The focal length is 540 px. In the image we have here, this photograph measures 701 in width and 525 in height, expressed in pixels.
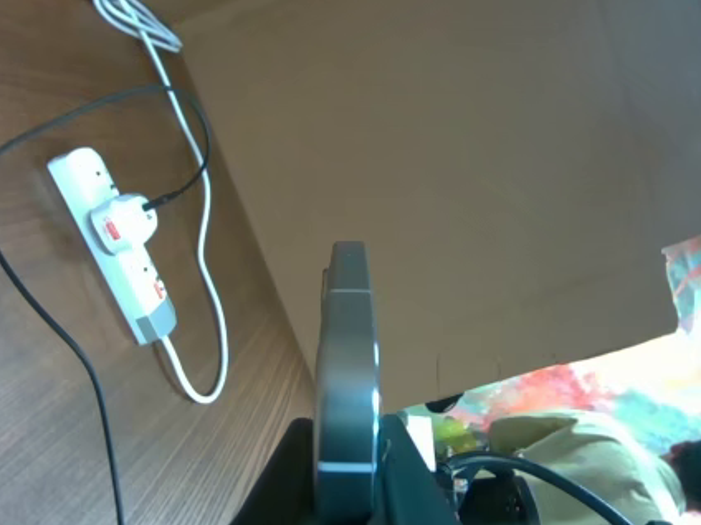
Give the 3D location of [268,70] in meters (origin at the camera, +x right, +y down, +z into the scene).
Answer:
(-0.131, -0.309, 0.852)

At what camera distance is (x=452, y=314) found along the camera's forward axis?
0.946 meters

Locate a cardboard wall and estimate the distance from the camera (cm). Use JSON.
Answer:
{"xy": [476, 141], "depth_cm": 84.8}

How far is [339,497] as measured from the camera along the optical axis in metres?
0.069

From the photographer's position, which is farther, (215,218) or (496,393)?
(496,393)

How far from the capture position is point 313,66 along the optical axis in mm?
842

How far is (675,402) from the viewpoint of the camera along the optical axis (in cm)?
241.0

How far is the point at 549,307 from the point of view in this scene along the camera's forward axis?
36.40 inches

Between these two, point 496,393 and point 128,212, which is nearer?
point 128,212

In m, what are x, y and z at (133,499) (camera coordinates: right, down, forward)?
(-0.191, 0.209, 0.469)

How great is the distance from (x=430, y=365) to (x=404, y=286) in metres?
0.162

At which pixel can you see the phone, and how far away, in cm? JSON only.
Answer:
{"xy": [348, 354], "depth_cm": 7.6}

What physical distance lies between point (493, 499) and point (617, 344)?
2.448 feet

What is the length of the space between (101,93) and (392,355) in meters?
0.638

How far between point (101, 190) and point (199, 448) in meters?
0.294

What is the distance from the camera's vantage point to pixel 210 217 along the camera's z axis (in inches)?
31.14

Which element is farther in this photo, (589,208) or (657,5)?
(589,208)

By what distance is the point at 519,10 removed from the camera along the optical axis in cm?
78.1

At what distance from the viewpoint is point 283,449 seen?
0.258 feet
